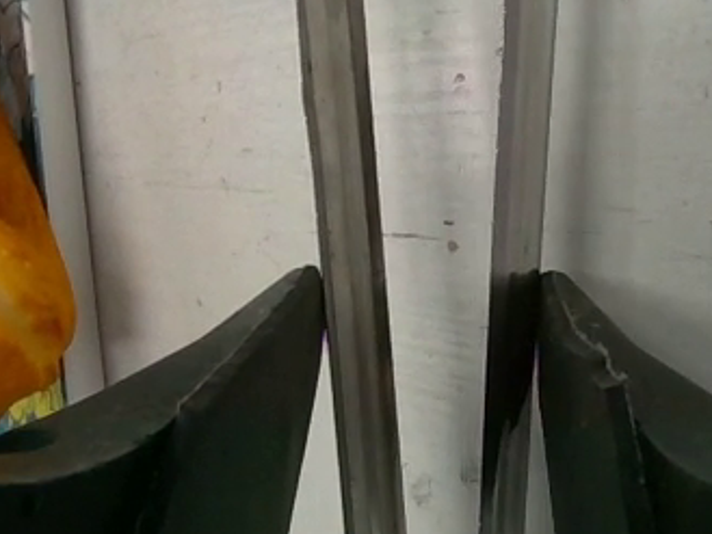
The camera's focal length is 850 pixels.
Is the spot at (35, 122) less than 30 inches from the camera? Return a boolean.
true
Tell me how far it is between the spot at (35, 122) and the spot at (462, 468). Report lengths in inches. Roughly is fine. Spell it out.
seven inches
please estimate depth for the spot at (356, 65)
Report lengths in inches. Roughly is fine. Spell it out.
six inches
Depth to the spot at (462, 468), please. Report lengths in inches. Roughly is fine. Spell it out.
seven inches
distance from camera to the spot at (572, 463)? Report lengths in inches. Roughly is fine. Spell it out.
four inches
